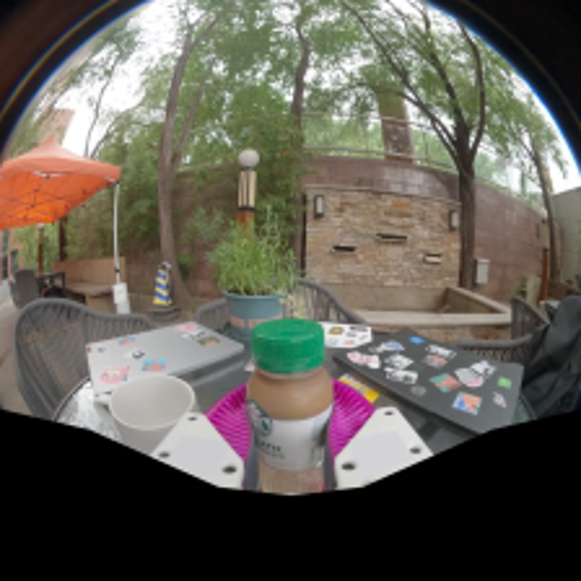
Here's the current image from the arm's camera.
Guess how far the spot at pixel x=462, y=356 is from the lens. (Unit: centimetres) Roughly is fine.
about 34 centimetres

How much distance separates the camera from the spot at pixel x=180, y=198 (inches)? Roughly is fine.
about 124 inches

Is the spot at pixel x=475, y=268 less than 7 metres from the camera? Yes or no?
yes

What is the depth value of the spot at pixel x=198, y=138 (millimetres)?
about 2711 millimetres

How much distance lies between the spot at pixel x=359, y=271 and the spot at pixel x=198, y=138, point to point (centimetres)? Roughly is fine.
about 322 centimetres

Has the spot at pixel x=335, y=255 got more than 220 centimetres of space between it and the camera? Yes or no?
yes

